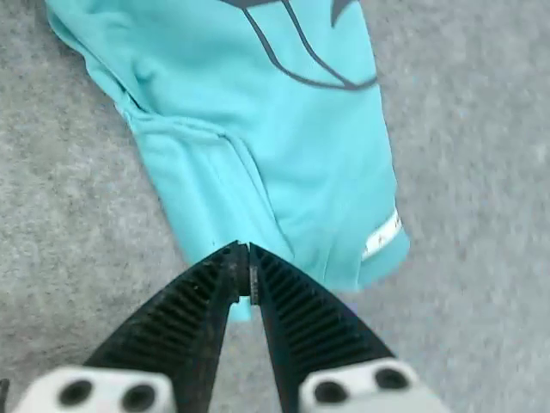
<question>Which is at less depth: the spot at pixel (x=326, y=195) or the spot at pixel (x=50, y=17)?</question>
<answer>spot at pixel (x=50, y=17)</answer>
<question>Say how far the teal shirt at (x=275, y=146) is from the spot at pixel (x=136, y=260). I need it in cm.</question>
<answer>11.4</answer>
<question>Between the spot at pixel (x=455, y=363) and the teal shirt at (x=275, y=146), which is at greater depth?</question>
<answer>spot at pixel (x=455, y=363)</answer>
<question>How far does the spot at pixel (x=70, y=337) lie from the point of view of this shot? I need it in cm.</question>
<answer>26.1</answer>
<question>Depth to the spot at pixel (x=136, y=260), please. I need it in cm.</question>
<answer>24.9</answer>
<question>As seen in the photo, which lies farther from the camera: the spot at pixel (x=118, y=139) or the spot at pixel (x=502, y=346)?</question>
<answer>spot at pixel (x=502, y=346)</answer>
